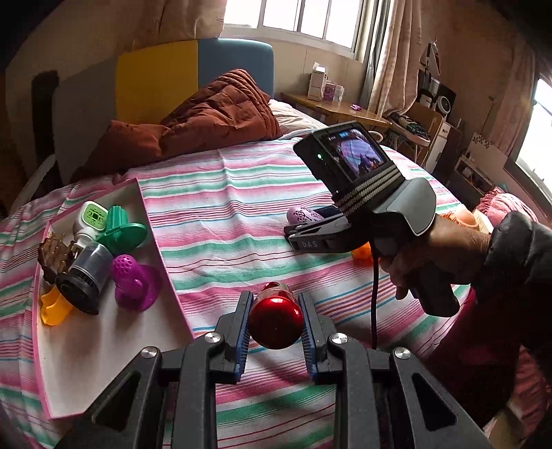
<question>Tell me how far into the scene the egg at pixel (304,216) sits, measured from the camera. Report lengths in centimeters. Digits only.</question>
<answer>27.2</answer>
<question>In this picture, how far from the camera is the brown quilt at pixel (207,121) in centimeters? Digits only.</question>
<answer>39.3</answer>
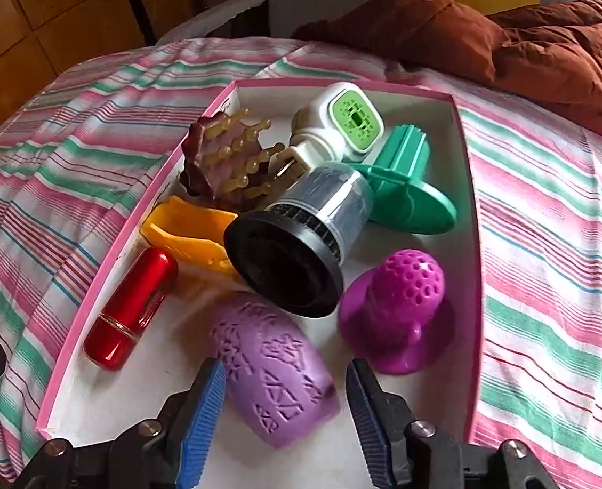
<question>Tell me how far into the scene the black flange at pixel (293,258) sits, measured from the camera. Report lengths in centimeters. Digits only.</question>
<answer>13.3</answer>
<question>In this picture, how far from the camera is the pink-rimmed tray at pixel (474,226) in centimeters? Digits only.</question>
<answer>14.9</answer>
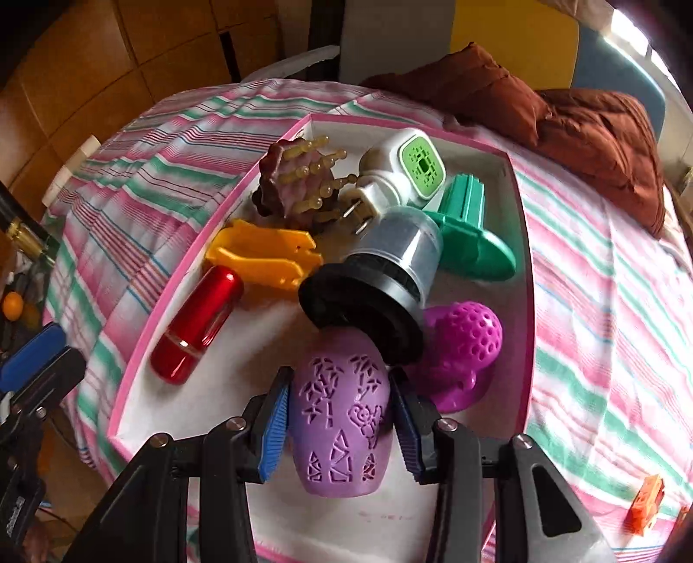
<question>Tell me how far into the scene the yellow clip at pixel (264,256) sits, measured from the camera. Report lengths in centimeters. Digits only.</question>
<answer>13.9</answer>
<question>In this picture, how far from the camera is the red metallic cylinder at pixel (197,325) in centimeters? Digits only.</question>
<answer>12.4</answer>
